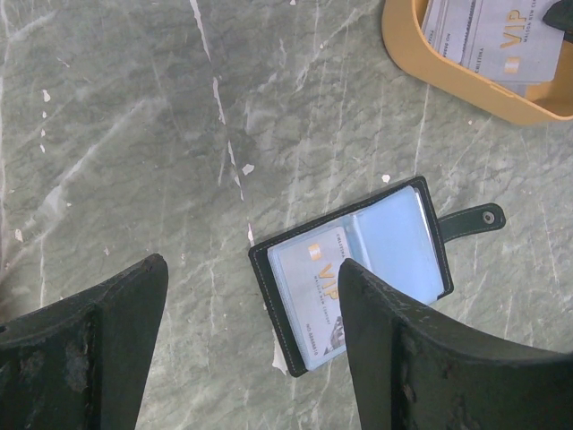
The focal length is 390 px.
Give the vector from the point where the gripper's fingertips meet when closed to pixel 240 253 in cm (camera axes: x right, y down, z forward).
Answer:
(-1.9, 0.9, 11.8)

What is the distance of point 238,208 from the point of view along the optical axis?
0.264 meters

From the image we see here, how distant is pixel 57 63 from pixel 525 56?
1.031 feet

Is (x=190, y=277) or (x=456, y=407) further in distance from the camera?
(x=190, y=277)

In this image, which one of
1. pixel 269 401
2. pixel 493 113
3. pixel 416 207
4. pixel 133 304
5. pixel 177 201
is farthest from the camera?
pixel 493 113

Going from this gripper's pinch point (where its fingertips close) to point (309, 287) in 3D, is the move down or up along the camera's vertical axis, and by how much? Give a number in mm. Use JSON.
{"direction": "down", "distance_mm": 33}

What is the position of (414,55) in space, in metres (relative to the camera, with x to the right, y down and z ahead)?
(0.091, -0.114, 0.280)

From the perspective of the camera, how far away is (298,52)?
275 mm

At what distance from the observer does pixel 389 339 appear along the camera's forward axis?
3.40 inches

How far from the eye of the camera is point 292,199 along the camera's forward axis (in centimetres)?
27.9

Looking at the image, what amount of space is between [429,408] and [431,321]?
0.077ft

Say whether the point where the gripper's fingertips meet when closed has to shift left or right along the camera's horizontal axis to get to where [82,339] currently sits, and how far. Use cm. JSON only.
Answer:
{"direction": "left", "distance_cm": 2.9}

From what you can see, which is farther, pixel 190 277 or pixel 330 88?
pixel 330 88

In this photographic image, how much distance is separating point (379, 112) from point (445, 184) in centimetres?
8.6

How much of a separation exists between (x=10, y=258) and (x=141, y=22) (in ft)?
0.531

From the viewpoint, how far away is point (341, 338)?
0.288 m

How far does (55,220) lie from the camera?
0.730 feet

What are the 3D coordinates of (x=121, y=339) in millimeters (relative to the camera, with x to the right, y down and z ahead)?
(-44, 33, 100)

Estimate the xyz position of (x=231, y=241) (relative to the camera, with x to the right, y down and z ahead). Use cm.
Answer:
(-3.8, 1.8, 26.4)

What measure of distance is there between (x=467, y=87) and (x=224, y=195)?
0.658 ft

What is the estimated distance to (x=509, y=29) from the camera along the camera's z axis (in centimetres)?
28.5

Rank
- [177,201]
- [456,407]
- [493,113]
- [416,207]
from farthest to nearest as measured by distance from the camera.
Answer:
[493,113], [416,207], [177,201], [456,407]

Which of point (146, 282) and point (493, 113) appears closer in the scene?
point (146, 282)

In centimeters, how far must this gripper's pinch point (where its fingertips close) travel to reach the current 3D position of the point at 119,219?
12.7

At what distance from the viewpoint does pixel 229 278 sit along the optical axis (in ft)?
0.868

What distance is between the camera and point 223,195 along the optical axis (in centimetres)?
26.0

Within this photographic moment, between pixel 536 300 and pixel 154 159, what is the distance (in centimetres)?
37.1
